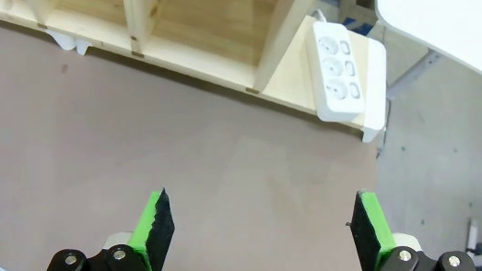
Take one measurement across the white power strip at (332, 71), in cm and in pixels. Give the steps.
Physical size ≈ 8.1 cm
Edges: (311, 75), (357, 67)
Size in the image = √((357 - 311)² + (75 - 67)²) = 47 px
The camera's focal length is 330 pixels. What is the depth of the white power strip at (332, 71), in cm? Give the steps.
Depth = focal length × physical size / size in the image = 330 × 8.1 / 47 = 56.9 cm
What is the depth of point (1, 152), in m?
0.446
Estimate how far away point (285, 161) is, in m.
0.551
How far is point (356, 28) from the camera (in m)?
1.892
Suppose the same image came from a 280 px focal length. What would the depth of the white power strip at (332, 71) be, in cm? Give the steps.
Depth = focal length × physical size / size in the image = 280 × 8.1 / 47 = 48.3 cm
